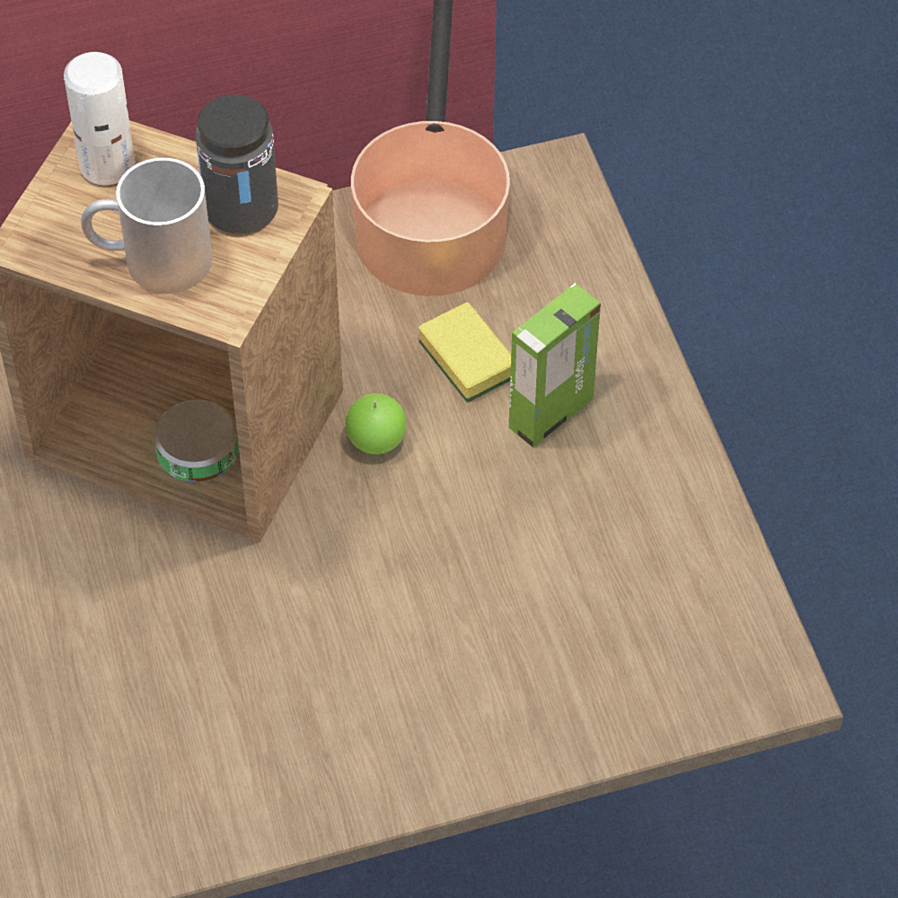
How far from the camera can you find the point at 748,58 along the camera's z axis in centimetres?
417.4

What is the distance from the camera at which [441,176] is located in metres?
2.93

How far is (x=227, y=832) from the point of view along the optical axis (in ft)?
8.13

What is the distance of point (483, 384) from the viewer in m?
2.76

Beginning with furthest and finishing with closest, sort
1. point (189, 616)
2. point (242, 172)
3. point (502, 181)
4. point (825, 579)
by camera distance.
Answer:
point (825, 579)
point (502, 181)
point (189, 616)
point (242, 172)

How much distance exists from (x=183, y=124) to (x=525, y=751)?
112.2cm

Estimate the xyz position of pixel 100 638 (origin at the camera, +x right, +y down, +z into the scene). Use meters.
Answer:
(-0.345, 0.187, 2.601)

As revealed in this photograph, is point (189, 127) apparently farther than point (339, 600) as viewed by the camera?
Yes

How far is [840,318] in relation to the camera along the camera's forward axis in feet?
12.71

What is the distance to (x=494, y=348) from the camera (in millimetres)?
2772

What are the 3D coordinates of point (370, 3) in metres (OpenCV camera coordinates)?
(-0.096, -0.547, 3.234)

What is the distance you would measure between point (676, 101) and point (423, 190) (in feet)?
4.20

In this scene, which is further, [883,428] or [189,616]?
[883,428]

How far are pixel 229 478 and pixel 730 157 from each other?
158.5cm

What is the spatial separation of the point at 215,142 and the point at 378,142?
0.50 meters

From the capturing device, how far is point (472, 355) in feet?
9.08

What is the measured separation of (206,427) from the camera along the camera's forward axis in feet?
8.82
